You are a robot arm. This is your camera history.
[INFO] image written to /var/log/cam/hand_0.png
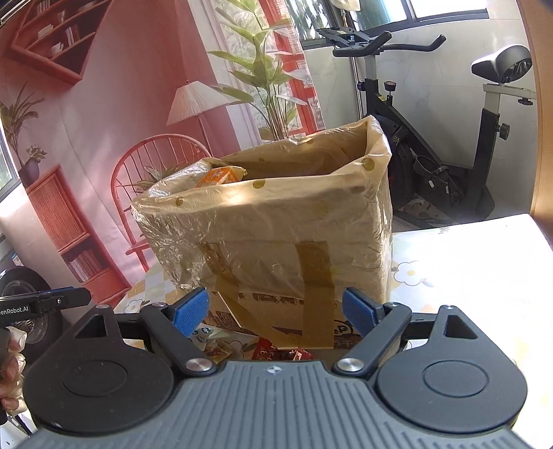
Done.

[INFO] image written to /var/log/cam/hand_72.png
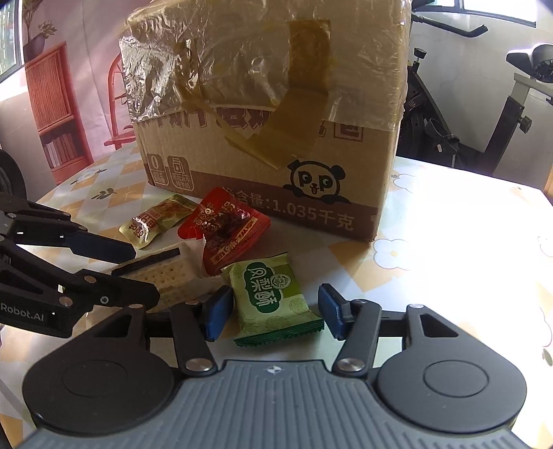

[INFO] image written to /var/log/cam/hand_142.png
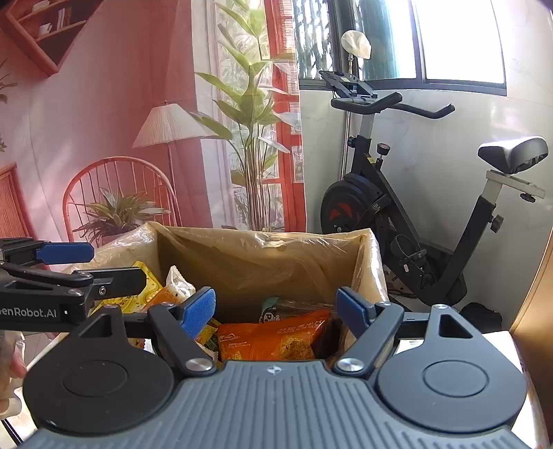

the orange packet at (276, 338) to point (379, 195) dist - 90 centimeters.
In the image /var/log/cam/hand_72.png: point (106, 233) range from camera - 25 centimeters.
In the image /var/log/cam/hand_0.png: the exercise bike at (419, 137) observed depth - 90 centimeters.
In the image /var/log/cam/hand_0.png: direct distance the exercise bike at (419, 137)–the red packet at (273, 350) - 100 centimeters.
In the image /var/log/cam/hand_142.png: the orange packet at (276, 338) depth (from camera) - 24 centimeters.
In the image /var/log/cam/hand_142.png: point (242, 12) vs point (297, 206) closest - Point (242, 12).
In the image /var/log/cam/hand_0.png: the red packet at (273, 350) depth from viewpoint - 31 centimeters.
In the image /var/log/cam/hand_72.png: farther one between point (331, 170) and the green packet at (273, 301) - Point (331, 170).
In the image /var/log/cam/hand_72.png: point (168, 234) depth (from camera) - 24 centimeters.
